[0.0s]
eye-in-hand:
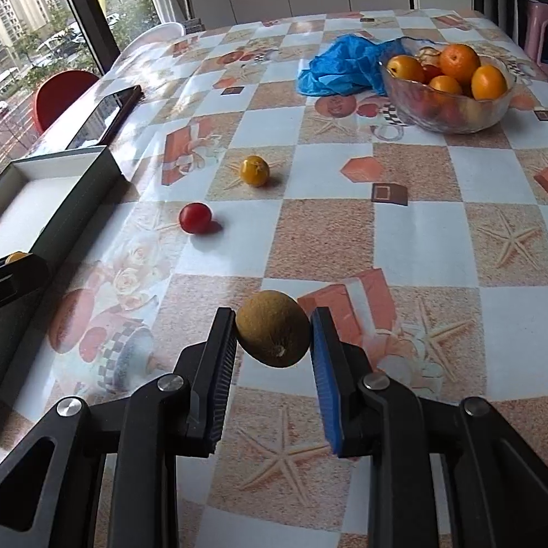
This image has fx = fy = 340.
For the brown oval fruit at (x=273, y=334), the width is 0.027 meters.
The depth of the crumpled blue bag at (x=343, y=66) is 0.314 meters.
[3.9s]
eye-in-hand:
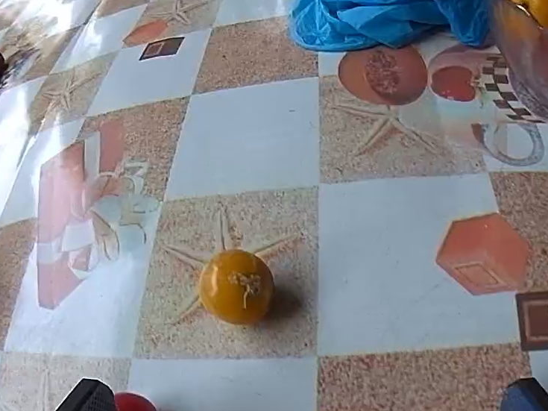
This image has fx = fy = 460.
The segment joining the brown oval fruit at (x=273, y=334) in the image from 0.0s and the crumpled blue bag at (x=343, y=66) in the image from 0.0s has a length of 0.300 meters.
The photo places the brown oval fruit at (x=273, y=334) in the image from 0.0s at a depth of 0.105 meters.
